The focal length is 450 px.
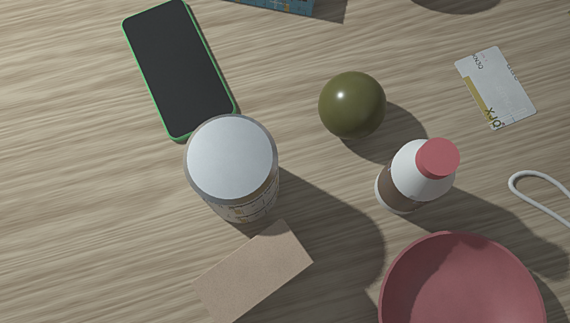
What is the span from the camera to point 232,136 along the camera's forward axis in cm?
34.6

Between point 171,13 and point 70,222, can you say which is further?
point 171,13

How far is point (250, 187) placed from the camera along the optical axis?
0.336 meters

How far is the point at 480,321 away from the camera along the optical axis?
1.349ft

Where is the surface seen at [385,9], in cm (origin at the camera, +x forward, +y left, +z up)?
(50.3, -11.4, 17.1)

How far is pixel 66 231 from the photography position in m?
0.435

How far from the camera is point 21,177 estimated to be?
0.449 m

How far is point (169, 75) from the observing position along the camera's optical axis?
18.55 inches

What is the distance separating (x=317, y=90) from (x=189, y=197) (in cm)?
17.4

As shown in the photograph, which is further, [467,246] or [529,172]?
[529,172]

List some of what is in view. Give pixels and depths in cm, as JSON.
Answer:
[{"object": "box", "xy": [251, 273], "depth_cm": 35.3}, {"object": "bottle", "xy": [417, 175], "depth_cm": 34.8}, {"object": "ball", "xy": [352, 105], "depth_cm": 40.3}, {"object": "card", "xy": [495, 87], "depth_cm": 47.7}]

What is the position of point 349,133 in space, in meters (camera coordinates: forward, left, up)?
(0.419, -0.060, 0.026)

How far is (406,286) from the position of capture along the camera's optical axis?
1.365 feet

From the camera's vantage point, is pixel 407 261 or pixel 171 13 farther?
pixel 171 13

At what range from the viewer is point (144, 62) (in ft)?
1.558

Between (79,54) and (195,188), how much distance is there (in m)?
0.255

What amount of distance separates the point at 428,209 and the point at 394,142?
7.5cm

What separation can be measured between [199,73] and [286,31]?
108mm
